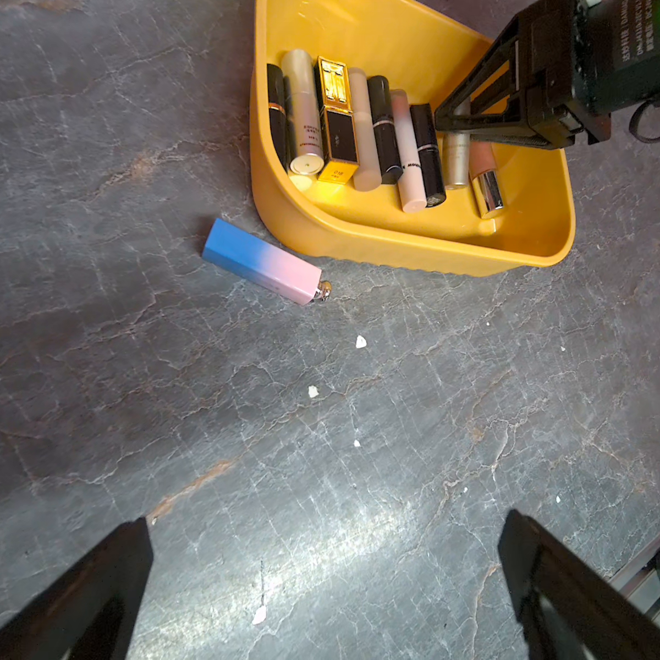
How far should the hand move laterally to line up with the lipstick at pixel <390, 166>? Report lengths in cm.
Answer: About 4.8 centimetres right.
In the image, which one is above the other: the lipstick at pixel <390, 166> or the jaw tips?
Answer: The lipstick at pixel <390, 166> appears above the jaw tips in the image.
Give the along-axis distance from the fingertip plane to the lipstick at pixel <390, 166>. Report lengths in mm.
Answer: I'd say 231 millimetres.
